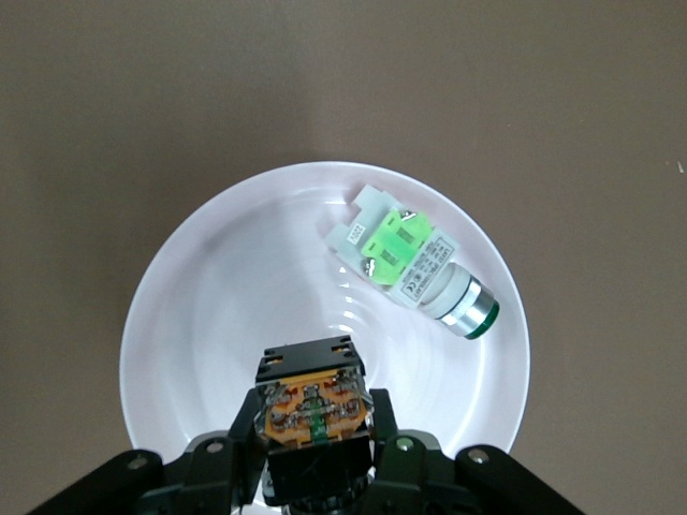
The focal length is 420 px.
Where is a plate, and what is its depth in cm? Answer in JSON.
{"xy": [247, 279], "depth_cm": 19.6}
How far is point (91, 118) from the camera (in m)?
0.188
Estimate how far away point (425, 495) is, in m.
0.099
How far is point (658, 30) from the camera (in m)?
0.225
